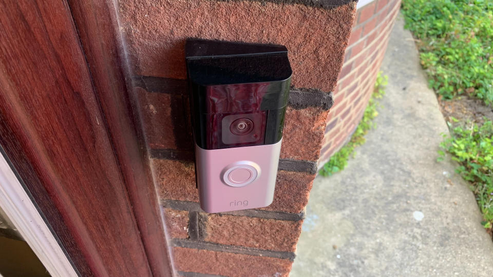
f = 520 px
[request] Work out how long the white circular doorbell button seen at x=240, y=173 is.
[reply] 28 mm
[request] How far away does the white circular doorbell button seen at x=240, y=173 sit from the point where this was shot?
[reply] 373 mm
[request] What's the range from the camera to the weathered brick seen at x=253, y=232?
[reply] 477 mm
